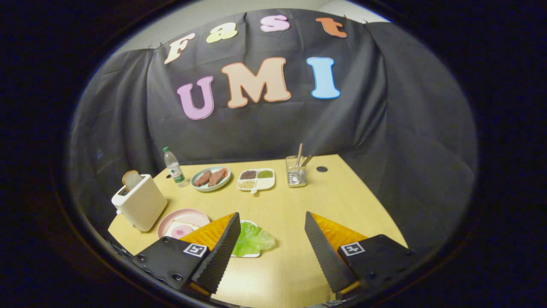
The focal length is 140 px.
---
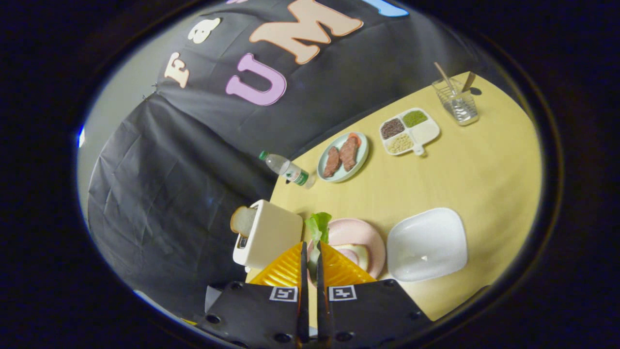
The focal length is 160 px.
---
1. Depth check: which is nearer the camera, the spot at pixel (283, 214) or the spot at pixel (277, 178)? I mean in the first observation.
spot at pixel (283, 214)
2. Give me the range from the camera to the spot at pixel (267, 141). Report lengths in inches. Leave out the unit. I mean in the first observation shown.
34.2
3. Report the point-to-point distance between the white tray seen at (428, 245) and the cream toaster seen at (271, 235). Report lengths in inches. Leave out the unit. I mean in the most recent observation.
14.2
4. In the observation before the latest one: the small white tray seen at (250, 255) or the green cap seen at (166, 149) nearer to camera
small white tray
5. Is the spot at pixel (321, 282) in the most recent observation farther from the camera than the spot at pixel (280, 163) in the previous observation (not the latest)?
No.
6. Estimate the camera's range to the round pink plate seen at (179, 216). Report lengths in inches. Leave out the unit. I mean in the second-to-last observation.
14.8
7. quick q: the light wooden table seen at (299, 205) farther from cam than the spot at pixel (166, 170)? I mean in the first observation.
No.
